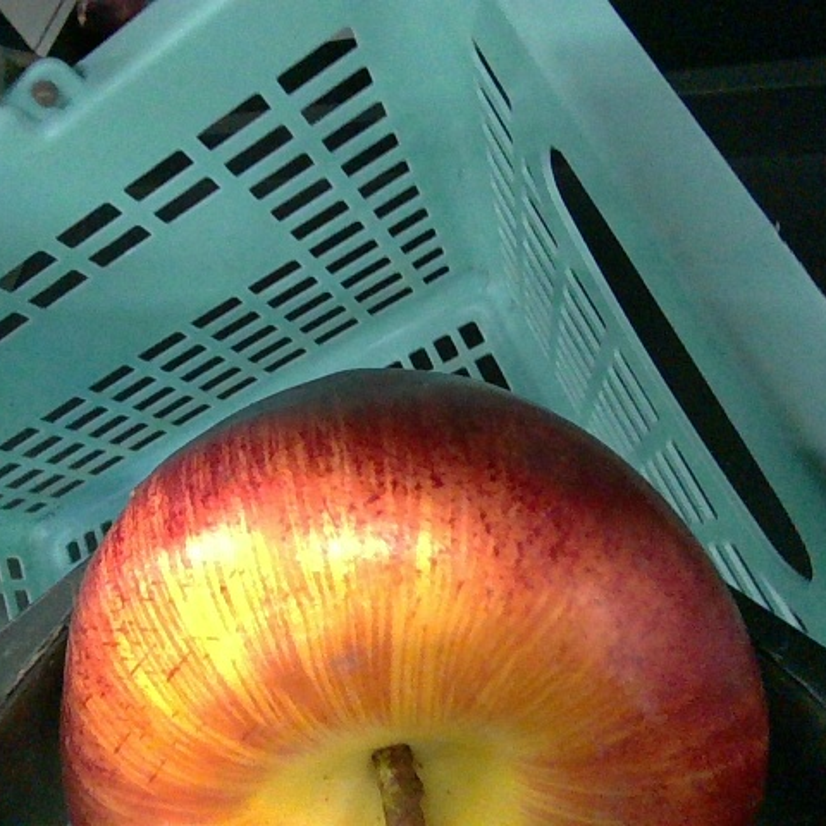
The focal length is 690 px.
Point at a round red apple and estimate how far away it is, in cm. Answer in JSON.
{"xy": [412, 639], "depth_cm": 6.0}
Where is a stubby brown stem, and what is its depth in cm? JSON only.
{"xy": [394, 785], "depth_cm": 6.5}
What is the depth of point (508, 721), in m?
0.063
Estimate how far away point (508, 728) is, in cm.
6.3
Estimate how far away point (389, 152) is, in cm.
25.2
